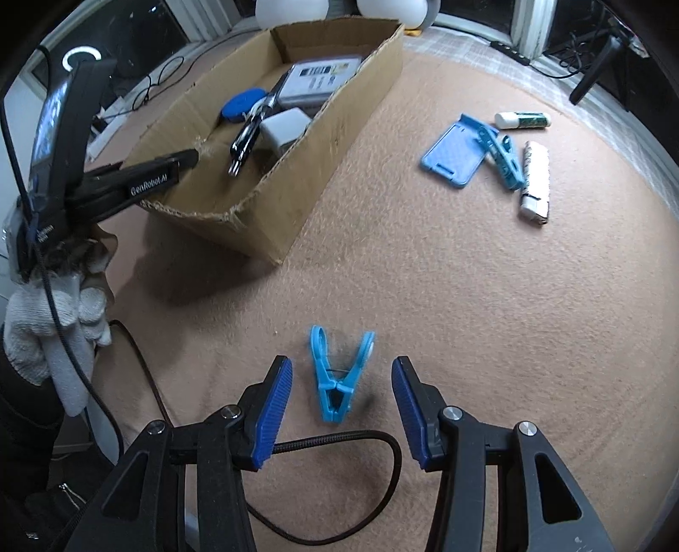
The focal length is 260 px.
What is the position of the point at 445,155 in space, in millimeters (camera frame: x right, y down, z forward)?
(76, -101, 161)

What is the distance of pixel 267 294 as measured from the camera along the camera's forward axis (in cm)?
16.0

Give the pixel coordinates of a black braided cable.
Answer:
(339,438)

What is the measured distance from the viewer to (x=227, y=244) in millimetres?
150

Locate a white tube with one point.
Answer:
(523, 119)

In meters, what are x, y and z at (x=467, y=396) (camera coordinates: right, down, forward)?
(0.071, 0.057, 0.127)

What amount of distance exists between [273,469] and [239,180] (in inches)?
8.18

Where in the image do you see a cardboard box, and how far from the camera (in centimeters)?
[340, 128], 14.0 centimeters

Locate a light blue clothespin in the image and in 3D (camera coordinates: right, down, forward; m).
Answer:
[324, 377], at (-0.008, 0.042, 0.129)

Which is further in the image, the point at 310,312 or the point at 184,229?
the point at 184,229

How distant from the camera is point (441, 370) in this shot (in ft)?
0.437

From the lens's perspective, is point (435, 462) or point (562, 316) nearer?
point (435, 462)

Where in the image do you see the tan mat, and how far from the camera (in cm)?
[467, 319], 13.7 cm

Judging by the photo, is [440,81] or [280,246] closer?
[280,246]

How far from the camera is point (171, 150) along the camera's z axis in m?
0.182

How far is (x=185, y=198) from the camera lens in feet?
0.621

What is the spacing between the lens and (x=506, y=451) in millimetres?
60

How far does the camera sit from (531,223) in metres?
0.144

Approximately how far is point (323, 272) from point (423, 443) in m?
0.114

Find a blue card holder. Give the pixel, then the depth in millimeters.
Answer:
[455,153], 160 millimeters

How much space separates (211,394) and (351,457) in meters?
0.098

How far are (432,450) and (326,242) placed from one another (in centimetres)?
13.1

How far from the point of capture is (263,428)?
0.238 feet
